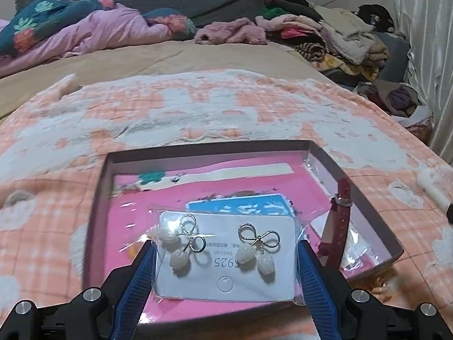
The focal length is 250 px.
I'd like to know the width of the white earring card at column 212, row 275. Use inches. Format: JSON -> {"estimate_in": 1.5}
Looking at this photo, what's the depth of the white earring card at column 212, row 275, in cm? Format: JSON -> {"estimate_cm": 10.4}
